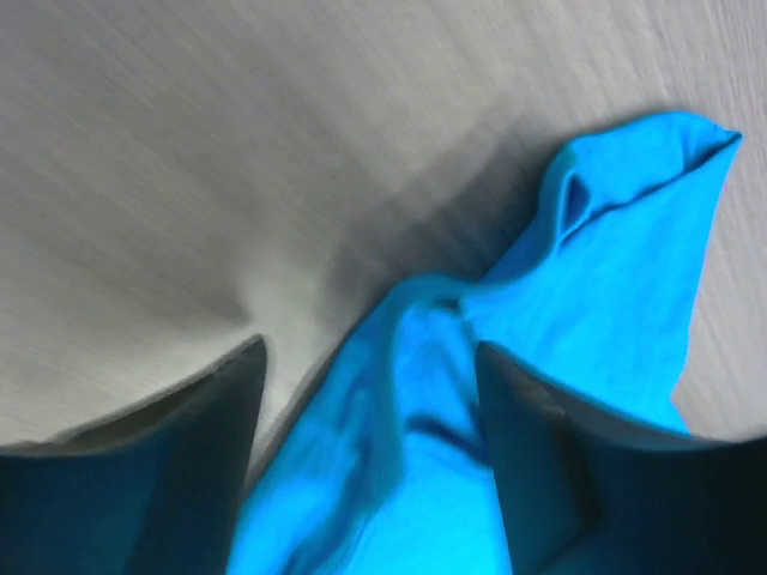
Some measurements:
> Fingertips to the blue cloth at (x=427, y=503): how far (metres)?
0.132 m
